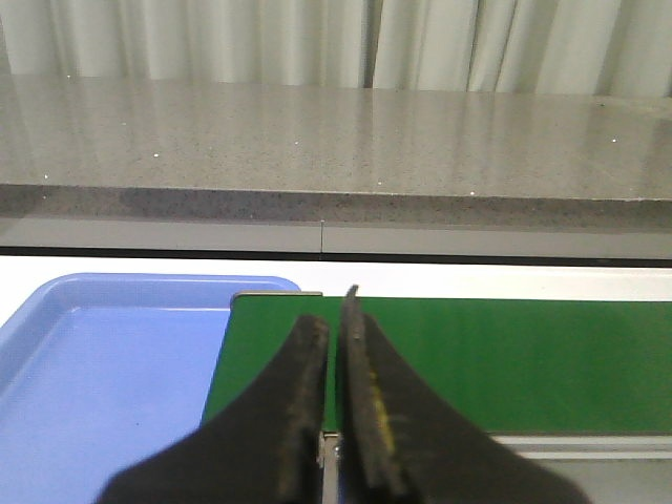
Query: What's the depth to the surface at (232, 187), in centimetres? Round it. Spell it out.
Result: sixty-one centimetres
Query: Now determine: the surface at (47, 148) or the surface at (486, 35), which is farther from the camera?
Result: the surface at (486, 35)
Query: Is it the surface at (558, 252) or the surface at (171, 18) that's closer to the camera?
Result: the surface at (558, 252)
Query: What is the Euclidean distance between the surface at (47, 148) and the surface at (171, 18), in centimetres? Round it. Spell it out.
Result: fifty-one centimetres
